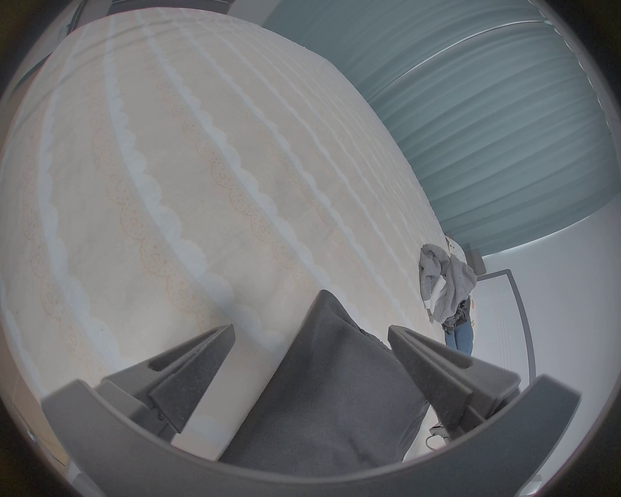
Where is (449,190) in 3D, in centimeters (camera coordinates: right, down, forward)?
(115.8, -47.9, 109.0)

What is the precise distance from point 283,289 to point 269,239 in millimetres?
42

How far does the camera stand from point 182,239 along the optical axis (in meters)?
0.10

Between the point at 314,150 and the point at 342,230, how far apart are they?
124 millimetres

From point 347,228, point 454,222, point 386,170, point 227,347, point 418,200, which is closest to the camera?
point 227,347

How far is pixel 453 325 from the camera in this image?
0.41 metres

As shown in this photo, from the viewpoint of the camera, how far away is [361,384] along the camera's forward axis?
12.8 cm

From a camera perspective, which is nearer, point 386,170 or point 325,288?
point 325,288

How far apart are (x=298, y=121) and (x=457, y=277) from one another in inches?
19.97

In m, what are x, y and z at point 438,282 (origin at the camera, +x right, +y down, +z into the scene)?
(0.331, 0.087, 0.363)

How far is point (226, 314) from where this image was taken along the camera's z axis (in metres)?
0.10

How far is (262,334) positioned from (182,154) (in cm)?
15.6

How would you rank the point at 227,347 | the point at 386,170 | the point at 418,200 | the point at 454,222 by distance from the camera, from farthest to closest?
the point at 454,222
the point at 418,200
the point at 386,170
the point at 227,347

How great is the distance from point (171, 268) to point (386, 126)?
1602mm

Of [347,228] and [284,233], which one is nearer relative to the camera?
[284,233]

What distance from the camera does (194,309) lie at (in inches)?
3.52

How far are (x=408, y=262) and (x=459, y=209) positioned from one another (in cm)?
138.2

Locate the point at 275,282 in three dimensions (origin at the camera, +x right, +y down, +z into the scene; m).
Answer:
(-0.027, 0.027, 0.131)

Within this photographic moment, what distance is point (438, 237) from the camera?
76.7 centimetres

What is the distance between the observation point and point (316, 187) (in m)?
0.20

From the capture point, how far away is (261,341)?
0.359 ft

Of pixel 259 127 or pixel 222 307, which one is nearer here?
pixel 222 307

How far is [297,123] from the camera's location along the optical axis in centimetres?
21.6
